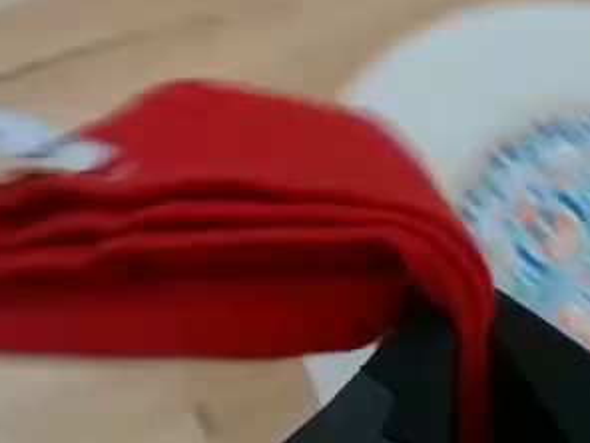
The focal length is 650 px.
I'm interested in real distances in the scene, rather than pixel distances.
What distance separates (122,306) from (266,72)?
11.62 inches

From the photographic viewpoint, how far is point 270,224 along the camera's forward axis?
0.375 feet

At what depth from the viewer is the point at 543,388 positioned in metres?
0.066

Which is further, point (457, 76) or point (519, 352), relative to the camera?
point (457, 76)

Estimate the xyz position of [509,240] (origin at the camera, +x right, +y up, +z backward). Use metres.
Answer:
(0.123, -0.011, -0.358)

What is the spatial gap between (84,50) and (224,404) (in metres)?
0.219

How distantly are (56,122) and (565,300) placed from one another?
30.3cm

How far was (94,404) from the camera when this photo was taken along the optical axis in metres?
0.338

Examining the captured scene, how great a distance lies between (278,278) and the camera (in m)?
0.115

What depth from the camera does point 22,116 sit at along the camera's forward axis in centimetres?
38.6

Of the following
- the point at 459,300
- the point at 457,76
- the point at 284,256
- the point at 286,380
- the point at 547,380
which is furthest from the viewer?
the point at 457,76

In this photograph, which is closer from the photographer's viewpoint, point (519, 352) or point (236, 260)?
point (519, 352)

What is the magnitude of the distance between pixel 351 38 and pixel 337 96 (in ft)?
0.143

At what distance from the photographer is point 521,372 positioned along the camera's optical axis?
2.76 inches

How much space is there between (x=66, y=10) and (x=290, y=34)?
132 millimetres

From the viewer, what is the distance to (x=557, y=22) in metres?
0.416

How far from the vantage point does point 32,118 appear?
1.264ft

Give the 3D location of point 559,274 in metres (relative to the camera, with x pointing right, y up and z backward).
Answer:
(0.151, -0.031, -0.353)

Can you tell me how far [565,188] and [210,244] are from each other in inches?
12.25

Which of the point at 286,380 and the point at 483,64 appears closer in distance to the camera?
the point at 286,380

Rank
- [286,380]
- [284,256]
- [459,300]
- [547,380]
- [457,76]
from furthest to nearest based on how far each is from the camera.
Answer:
1. [457,76]
2. [286,380]
3. [284,256]
4. [459,300]
5. [547,380]

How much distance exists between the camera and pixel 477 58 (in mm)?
404

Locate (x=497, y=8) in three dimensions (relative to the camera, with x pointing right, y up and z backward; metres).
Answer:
(0.136, 0.144, -0.418)
